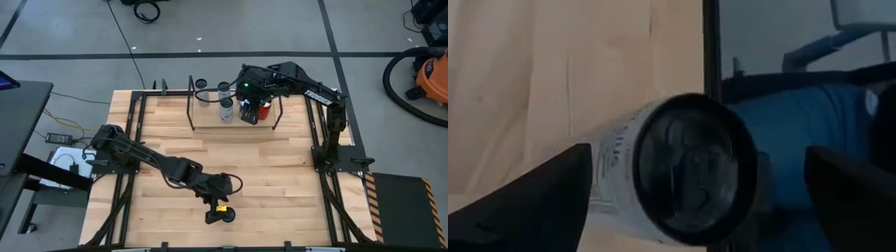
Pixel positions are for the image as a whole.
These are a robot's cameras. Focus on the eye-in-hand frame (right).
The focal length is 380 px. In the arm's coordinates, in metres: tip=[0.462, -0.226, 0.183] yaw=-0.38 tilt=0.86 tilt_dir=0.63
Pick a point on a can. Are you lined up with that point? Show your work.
Can: pixel (672, 171)
Spot straight below the gripper: (657, 176)
Gap right in the image ≈ 0.006 m
Gap up in the image ≈ 0.002 m
Image right, in the arm's axes = (cos(yaw), sin(yaw)) = (cos(-0.38), sin(-0.38)) = (0.929, -0.371)
Image up, in the arm's axes = (-sin(yaw), cos(yaw)) = (0.371, 0.929)
Move = gap right · image right + gap up · image up = 0.006 · (0.929, -0.371) + 0.002 · (0.371, 0.929) = (0.006, 0.000) m
Target = tip + move = (0.462, -0.226) + (0.006, 0.000) = (0.468, -0.226) m
Length of the move = √(0.006² + 0.000²) = 0.006 m
Lined up (within 0.02 m)? 0.006 < 0.02, so yes
